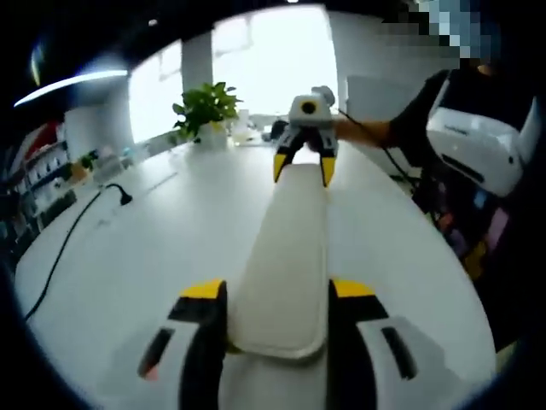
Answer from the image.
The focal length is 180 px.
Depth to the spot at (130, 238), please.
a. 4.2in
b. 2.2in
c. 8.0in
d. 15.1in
c

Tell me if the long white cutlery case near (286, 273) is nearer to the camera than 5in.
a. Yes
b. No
a

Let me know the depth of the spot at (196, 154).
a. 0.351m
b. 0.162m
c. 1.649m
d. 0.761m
d

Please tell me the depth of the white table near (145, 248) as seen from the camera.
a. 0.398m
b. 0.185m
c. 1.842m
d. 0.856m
b

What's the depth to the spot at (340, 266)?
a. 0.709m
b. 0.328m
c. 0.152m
c

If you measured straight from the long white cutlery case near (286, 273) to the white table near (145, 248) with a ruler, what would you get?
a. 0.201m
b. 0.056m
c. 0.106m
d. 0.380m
a

